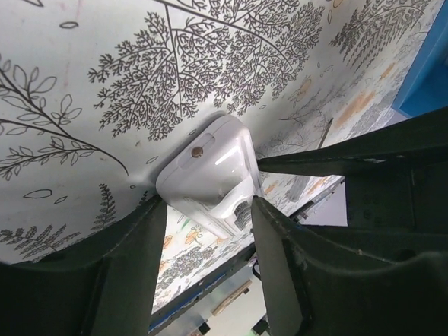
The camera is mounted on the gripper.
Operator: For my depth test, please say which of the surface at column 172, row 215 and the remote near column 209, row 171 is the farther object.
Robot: surface at column 172, row 215
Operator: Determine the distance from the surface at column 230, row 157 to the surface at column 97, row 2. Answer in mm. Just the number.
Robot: 83
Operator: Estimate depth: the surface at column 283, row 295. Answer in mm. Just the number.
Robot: 87
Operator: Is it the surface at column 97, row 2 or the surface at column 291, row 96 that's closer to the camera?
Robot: surface at column 97, row 2
